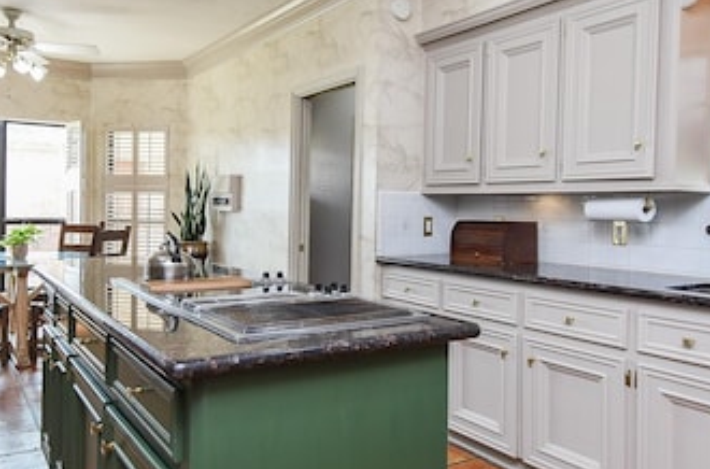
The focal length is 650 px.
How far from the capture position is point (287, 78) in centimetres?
464

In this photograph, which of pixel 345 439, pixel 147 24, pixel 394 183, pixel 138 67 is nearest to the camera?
pixel 345 439

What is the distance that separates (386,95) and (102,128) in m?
3.94

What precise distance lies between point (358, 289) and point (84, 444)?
2015 millimetres

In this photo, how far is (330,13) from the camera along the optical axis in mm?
4170

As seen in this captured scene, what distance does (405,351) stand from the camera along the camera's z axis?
1522 millimetres

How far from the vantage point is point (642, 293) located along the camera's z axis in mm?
2384

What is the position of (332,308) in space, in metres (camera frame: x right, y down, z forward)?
(-0.06, 0.20, 1.75)

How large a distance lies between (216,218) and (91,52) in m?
1.90

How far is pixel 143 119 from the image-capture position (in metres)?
6.56

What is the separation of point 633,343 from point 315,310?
134 centimetres

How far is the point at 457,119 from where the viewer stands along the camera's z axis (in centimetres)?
360

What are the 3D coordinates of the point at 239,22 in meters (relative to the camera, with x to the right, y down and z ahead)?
(-0.91, -1.66, 5.08)

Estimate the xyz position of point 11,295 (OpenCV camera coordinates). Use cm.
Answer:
(-248, 44, 458)

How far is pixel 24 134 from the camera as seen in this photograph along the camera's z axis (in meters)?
6.39

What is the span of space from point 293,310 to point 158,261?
0.93m

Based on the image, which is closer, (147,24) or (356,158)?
(356,158)

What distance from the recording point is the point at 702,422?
2.24 m

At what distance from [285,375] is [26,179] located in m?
6.05

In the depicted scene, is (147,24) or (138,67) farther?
(138,67)

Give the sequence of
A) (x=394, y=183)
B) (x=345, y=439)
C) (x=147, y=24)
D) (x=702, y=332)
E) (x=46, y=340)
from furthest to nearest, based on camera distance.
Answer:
(x=147, y=24) → (x=394, y=183) → (x=46, y=340) → (x=702, y=332) → (x=345, y=439)

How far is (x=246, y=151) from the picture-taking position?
529cm

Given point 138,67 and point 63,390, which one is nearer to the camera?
point 63,390
